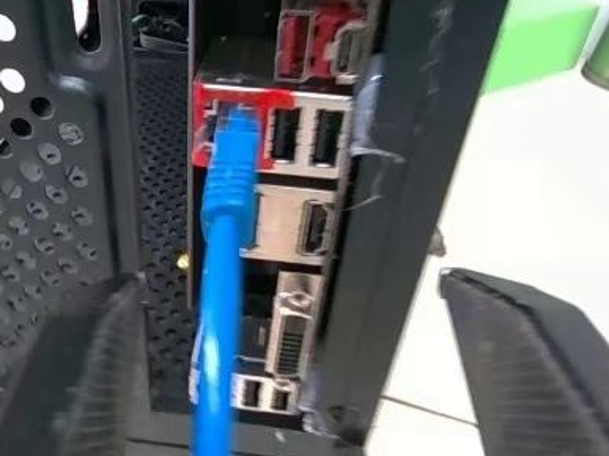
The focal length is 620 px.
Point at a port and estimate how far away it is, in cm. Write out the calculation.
Location: (282, 118)
Opposite edges: (283, 162), (286, 110)
Span in the image = √((286 − 283)² + (162 − 110)²) = 52 px
Physical span ≈ 1.1 cm
Depth = focal length × physical span ÷ span in the image = 620 × 1.1 ÷ 52 = 13.1 cm
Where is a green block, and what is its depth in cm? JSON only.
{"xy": [548, 22], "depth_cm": 41.6}
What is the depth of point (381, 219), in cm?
13.5
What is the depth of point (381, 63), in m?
0.115
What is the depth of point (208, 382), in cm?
7.7
